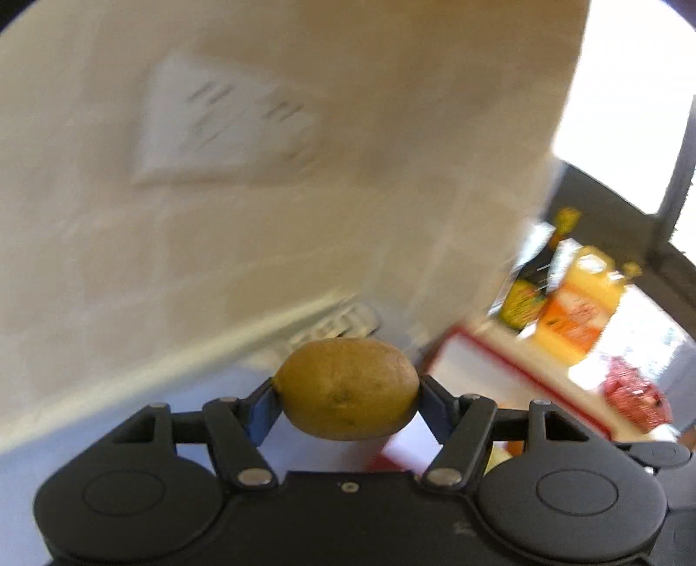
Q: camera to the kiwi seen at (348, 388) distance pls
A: Somewhere near 12.0 cm.
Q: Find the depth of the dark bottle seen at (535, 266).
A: Approximately 54.3 cm.
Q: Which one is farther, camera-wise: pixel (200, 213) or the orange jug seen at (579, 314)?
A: It's the orange jug seen at (579, 314).
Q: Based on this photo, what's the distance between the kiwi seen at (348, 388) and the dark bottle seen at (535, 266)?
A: About 56.0 cm.
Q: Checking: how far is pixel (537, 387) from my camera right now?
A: Approximately 35.9 cm.
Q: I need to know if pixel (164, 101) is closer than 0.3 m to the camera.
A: Yes
